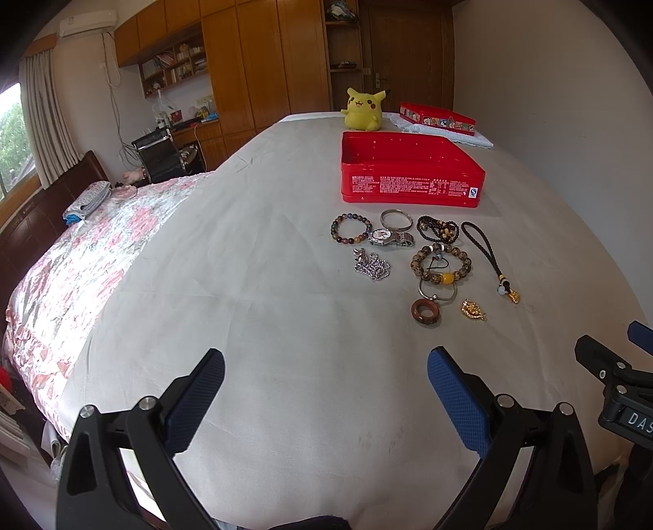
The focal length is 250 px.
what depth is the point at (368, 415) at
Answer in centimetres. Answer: 17.5 cm
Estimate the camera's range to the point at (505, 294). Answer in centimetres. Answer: 24.3 cm
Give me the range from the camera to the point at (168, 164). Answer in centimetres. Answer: 185.8 cm
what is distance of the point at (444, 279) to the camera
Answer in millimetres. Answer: 258 mm
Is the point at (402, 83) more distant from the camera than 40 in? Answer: Yes
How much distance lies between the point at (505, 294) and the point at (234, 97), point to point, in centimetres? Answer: 254.4 cm
